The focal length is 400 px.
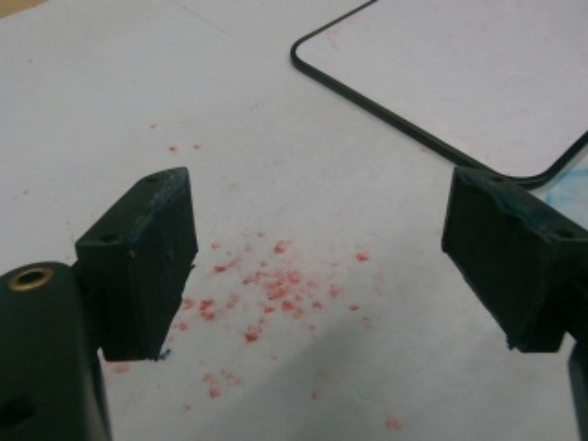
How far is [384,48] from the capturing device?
0.229 metres

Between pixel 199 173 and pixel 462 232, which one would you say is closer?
pixel 462 232

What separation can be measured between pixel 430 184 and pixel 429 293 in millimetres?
51

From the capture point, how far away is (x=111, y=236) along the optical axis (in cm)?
7.6

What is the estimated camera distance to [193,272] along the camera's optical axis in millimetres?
157

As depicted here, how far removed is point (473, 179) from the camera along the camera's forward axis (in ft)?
0.320

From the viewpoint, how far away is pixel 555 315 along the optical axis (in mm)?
77

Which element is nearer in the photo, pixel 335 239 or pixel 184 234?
pixel 184 234

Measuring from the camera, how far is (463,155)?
0.175 metres

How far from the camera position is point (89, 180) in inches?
7.62

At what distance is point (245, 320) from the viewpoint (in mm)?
144

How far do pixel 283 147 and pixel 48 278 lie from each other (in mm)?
136

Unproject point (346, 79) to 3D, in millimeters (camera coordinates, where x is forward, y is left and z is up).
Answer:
(216, -28, 76)

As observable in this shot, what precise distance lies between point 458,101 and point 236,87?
0.119m

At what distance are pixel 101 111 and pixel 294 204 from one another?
0.133 metres

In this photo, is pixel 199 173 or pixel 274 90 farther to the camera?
pixel 274 90

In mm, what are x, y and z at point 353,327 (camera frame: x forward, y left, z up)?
(139, -21, -37)
